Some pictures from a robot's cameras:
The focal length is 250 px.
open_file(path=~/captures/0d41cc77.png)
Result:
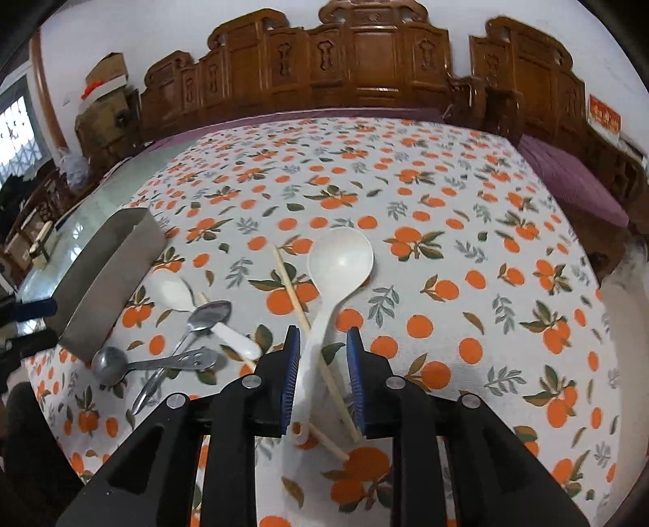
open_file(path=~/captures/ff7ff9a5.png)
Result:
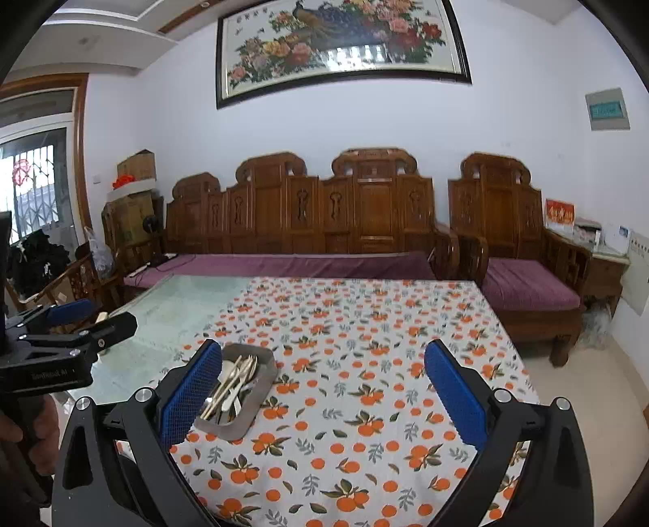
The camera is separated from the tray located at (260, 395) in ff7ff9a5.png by 413 mm.
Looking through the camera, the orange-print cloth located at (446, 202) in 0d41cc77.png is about 271 mm away.
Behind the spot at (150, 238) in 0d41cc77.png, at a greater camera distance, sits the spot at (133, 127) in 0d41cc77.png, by 1010 mm.
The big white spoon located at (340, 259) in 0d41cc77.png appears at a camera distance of 211 mm.
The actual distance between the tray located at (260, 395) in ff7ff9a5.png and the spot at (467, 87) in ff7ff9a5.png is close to 1865 mm.
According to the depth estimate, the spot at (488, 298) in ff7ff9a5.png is 874 mm from the camera.
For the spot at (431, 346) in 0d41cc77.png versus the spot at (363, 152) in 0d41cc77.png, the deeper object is the spot at (363, 152) in 0d41cc77.png.
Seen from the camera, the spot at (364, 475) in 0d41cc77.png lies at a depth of 115 mm.
